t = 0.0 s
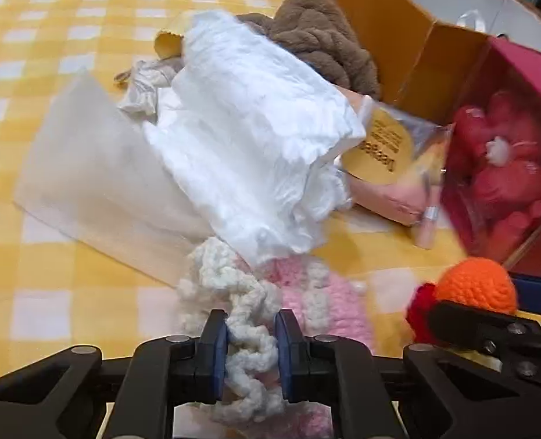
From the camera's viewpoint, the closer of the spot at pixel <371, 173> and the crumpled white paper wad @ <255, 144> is the crumpled white paper wad @ <255, 144>.
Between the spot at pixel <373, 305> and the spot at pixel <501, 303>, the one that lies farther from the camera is the spot at pixel <373, 305>.
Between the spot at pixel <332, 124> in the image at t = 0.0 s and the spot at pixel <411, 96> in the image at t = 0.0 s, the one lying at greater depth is the spot at pixel <411, 96> in the image at t = 0.0 s.
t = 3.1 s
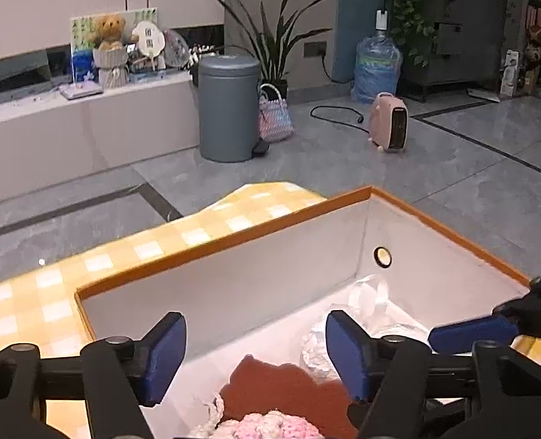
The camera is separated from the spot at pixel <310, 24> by 2165 millimetres.
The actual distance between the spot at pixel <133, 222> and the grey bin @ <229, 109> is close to 562 millimetres.
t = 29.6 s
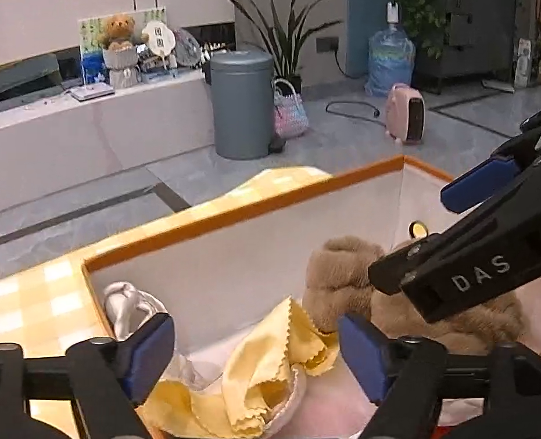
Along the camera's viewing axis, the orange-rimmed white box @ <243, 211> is 300 millimetres out.
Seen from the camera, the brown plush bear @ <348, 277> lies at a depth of 239 millimetres.
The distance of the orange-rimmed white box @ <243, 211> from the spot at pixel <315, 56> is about 2127 millimetres.
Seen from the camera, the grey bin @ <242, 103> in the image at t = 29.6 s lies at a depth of 1530 millimetres.
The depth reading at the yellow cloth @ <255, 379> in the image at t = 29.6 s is 190 millimetres.
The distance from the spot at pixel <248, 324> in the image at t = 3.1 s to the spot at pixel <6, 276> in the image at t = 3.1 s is 964 millimetres.
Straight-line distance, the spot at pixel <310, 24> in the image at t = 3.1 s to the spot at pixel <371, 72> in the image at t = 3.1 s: 446 millimetres.
